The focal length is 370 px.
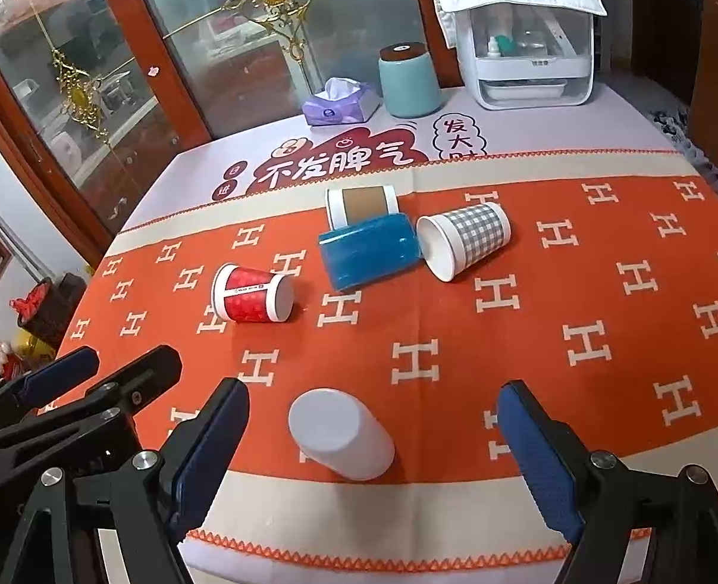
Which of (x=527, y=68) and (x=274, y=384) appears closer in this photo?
(x=274, y=384)

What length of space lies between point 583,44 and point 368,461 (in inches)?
29.35

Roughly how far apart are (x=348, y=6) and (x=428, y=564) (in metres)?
0.945

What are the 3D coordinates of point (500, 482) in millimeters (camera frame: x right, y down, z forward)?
(117, 160, 260)

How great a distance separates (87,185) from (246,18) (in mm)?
1118

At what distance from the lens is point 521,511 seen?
239 millimetres

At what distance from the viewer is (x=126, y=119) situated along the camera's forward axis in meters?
1.530

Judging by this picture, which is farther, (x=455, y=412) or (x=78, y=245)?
(x=78, y=245)

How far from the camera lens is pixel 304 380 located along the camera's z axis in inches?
14.64

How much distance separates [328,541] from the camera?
0.264 metres

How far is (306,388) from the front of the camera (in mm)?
365

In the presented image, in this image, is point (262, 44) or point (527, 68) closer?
point (527, 68)

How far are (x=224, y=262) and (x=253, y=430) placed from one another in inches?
10.81

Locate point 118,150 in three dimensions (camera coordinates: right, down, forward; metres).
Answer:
(-1.203, -0.698, 1.425)

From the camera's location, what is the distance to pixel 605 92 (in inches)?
23.34

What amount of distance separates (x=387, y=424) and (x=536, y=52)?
2.154 ft

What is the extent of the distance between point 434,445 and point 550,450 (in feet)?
0.777

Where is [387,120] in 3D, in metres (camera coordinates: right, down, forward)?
(0.055, -0.344, 0.675)

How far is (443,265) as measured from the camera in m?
0.394

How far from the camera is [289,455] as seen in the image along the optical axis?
0.324 metres

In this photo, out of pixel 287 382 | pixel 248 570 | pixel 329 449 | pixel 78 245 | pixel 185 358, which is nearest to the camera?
pixel 329 449

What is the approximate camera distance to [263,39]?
68.8cm

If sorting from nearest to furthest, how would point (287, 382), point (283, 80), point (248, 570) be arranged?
point (248, 570) → point (287, 382) → point (283, 80)
